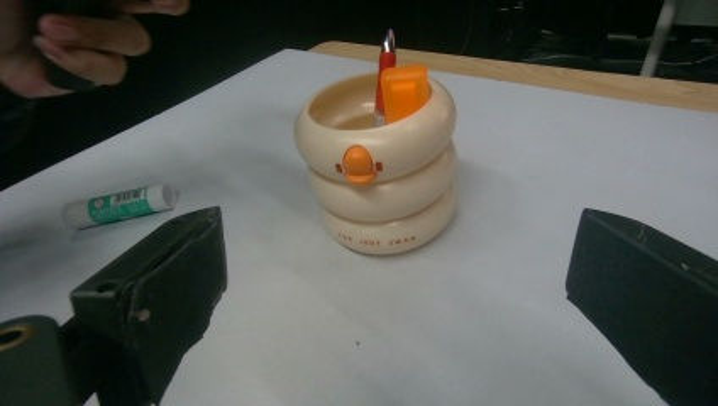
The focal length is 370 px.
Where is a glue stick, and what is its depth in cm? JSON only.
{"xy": [119, 203], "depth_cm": 33.4}
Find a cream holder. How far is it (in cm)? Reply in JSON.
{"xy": [378, 175], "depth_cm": 20.3}
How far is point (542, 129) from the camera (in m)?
0.338
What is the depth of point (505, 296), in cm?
22.0
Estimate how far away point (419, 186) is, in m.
0.218
